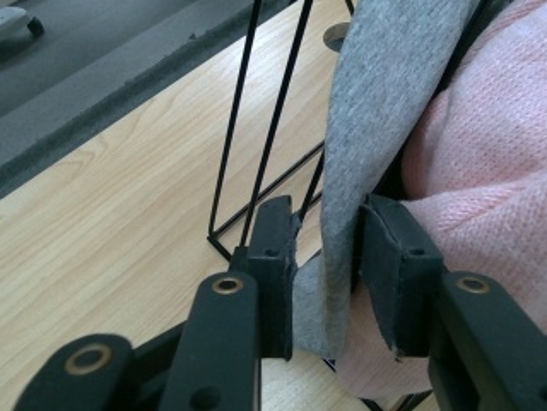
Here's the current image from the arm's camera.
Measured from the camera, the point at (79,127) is one hundred eighteen centimetres away.
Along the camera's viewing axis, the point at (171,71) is one hundred twenty-seven centimetres out.
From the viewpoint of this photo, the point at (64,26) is one hundred forty-eight centimetres away.
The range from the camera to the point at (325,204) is eight centimetres.
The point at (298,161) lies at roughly twenty-eight centimetres from the camera.
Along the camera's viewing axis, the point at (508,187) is eight centimetres out.
